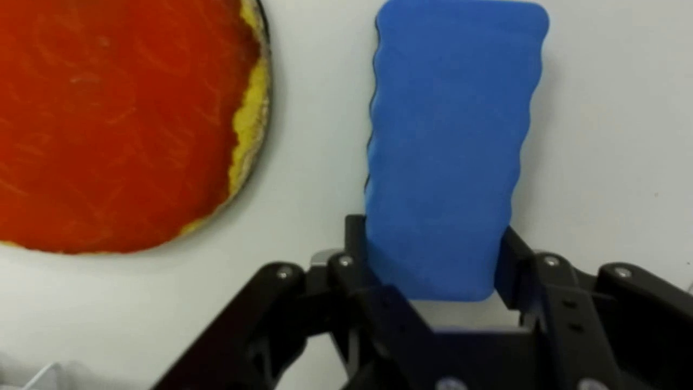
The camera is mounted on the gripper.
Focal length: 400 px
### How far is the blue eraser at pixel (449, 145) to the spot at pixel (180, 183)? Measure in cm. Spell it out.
ten centimetres

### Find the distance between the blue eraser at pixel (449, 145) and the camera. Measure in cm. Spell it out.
fourteen centimetres

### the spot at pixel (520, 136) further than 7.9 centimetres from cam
yes

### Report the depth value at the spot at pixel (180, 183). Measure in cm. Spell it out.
fifteen centimetres

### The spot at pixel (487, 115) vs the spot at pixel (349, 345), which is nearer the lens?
the spot at pixel (349, 345)

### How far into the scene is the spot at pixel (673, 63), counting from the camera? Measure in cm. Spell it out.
fourteen centimetres

